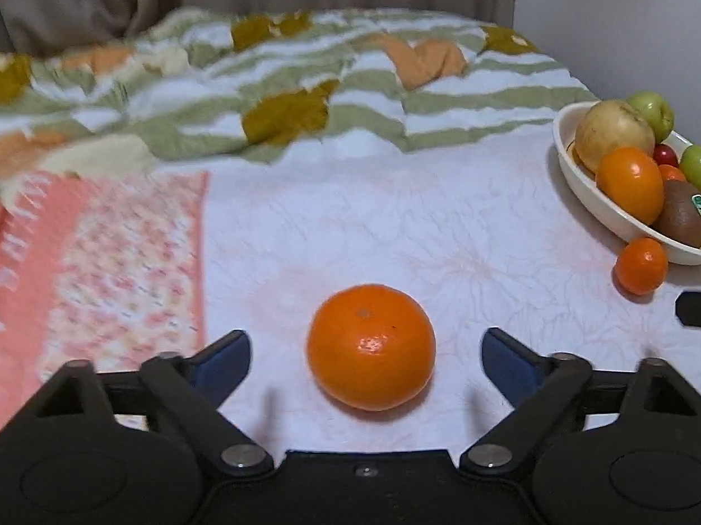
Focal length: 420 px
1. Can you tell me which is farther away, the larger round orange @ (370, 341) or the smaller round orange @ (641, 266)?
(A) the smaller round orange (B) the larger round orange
(A) the smaller round orange
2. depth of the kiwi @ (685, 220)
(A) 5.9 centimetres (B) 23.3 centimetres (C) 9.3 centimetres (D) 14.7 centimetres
(B) 23.3 centimetres
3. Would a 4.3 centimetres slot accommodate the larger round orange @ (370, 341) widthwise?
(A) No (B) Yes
(A) No
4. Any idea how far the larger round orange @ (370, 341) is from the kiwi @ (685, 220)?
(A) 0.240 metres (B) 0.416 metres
(A) 0.240 metres
